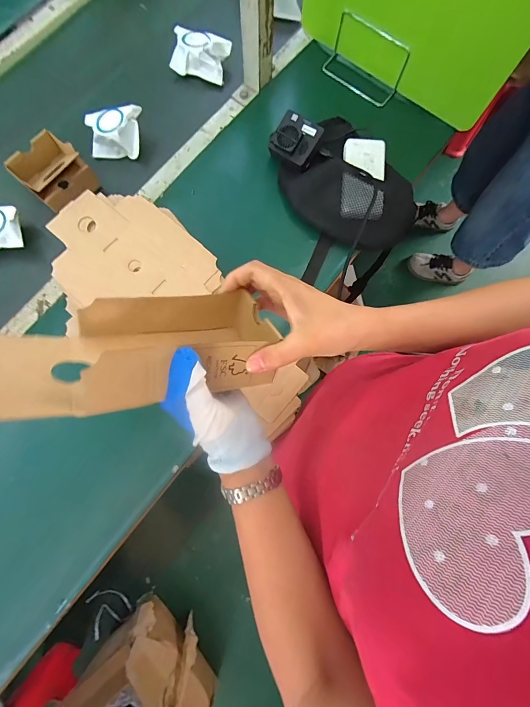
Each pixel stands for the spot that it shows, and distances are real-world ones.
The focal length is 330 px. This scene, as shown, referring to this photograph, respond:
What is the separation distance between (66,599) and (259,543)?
373mm

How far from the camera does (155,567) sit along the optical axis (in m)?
1.177

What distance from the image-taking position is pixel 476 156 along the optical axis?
1.059 m

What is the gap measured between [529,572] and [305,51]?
87.5cm

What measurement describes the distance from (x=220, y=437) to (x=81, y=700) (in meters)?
1.123

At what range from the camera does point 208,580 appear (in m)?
1.249

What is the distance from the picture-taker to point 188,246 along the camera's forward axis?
0.512 meters

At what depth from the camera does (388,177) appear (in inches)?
22.15

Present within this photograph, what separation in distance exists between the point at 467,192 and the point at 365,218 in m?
0.813

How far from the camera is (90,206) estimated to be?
0.530 metres

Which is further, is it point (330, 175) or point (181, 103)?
point (181, 103)

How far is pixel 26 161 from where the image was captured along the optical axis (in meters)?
0.590

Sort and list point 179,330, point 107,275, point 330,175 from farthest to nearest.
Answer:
point 330,175
point 107,275
point 179,330

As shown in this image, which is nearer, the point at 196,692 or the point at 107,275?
the point at 107,275

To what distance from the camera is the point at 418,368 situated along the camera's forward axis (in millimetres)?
295

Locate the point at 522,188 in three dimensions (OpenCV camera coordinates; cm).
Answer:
(61.3, -39.1, 77.4)

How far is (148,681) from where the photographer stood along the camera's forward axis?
0.881 m

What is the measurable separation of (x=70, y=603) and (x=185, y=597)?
3.100 ft

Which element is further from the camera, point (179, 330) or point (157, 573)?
point (157, 573)

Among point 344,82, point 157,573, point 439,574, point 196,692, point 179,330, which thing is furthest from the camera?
point 157,573

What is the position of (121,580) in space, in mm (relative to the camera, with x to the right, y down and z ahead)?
(-506, 802, 1148)

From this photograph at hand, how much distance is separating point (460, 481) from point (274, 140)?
23.75 inches

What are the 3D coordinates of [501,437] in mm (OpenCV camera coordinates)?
(137, 48, 187)
